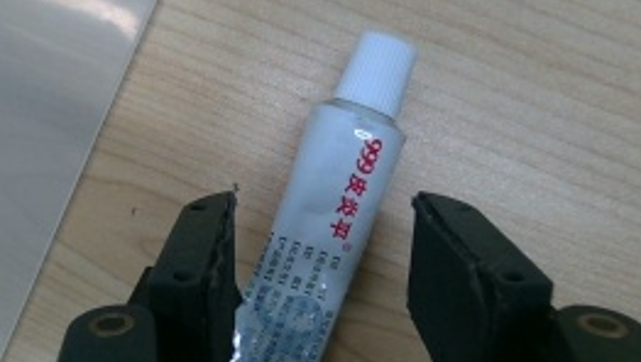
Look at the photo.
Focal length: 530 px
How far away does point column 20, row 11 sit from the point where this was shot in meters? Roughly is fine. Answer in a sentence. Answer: It's about 0.13 m away.
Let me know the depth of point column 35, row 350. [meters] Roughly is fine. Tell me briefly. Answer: Looks like 0.13 m.
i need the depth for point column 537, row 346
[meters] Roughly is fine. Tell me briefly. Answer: About 0.07 m.
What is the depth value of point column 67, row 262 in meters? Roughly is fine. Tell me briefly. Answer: 0.13 m or so.
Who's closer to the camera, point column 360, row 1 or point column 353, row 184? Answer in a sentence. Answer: Point column 353, row 184 is nearer.
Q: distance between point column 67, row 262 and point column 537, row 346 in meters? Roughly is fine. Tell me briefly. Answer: Just about 0.11 m.
